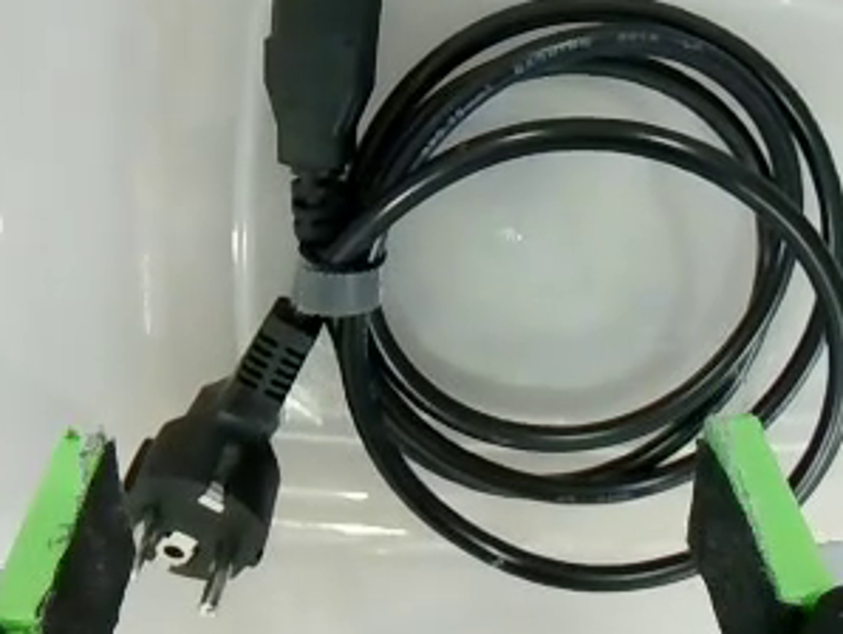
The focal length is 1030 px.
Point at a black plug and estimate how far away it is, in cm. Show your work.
Location: (202, 488)
Opposite edges: (158, 434), (276, 464)
Span in pixels = √((276 − 158)² + (464 − 434)²) = 122 px
True span ≈ 2.8 cm
Distance from the camera = focal length × true span ÷ span in pixels = 1030 × 2.8 ÷ 122 = 23.6 cm
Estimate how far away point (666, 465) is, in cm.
24.6
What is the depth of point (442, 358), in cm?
25.3
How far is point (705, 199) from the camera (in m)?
0.246
